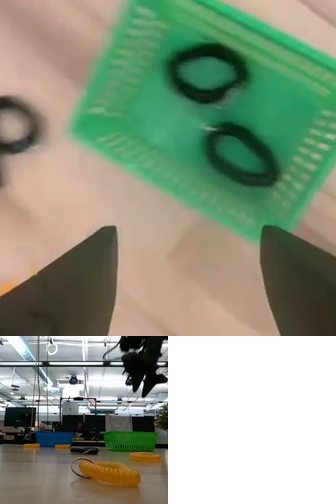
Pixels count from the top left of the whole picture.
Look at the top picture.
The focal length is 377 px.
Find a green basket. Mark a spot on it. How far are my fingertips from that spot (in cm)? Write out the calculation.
Where the fingertips would meet: at (193, 242), depth ≈ 10.9 cm
Green basket: at (305, 159), depth ≈ 25.0 cm
Ahead = object depth − fingertip depth = 25.0 − 10.9 = 14.1 cm
Right of the fingertips ≈ 8.8 cm
Down from the fingertips ≈ -3.1 cm
Distance = √(ahead² + right² + down²) = √(14.1² + 8.8² + (-3.1)²) = 16.9 cm
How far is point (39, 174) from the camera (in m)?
0.31
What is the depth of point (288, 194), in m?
0.24
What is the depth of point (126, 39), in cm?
23.5
